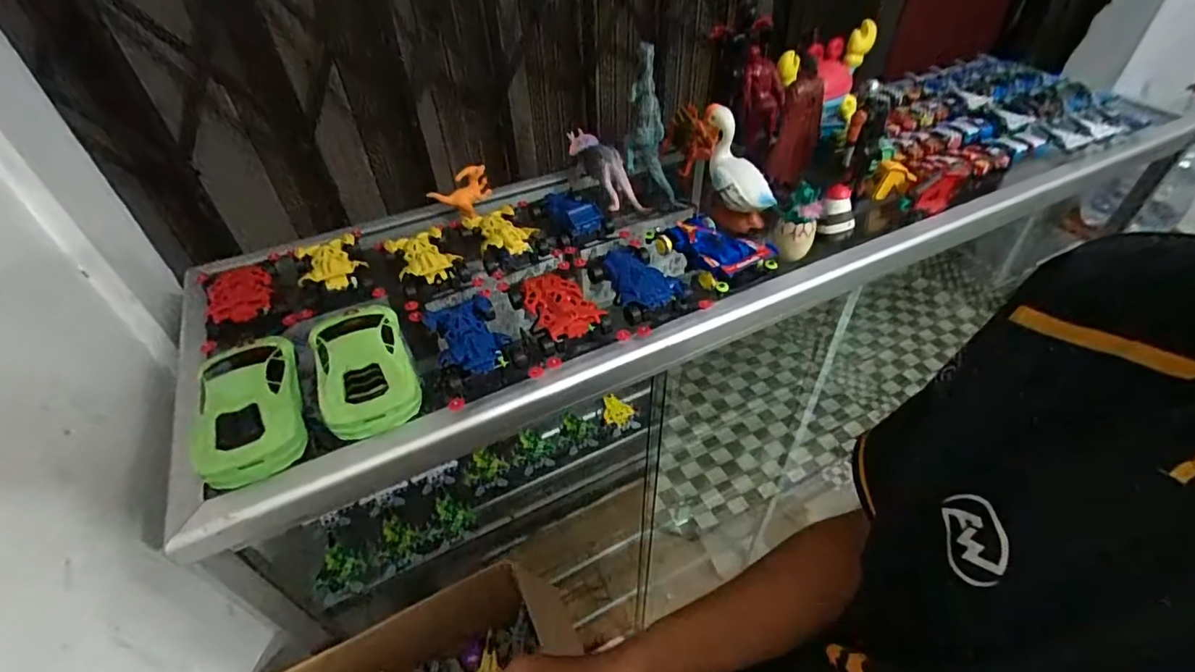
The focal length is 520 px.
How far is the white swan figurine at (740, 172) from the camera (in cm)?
63.1
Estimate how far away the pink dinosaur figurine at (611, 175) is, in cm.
72.2
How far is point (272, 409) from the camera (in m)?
0.432
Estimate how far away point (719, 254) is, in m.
0.588
